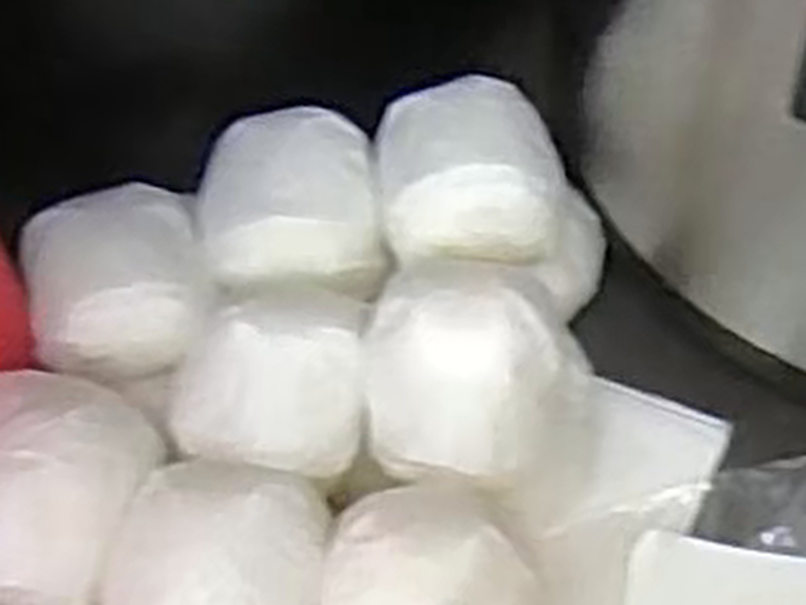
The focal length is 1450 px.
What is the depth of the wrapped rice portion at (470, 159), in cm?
57.4
